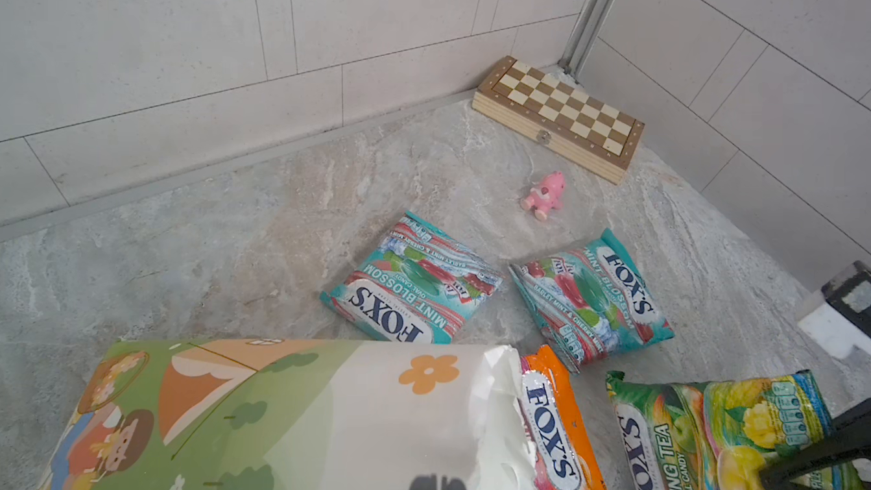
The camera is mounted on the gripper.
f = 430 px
(1) Ranked by vertical place in the image, with rank 1 nearest the top edge, which of the orange packet at <569, 476> or the pink toy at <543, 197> has the lower-numbered rank?
Solution: The pink toy
(2) If the pink toy and the orange packet at <569, 476> were slid sideways until both sat on one line of sight from the camera, which would block the view of the other, the orange packet at <569, 476> or the pink toy?
Solution: The orange packet
(3) Would a camera move just long enough to touch the orange packet at <569, 476> be too short to touch the pink toy?
Solution: Yes
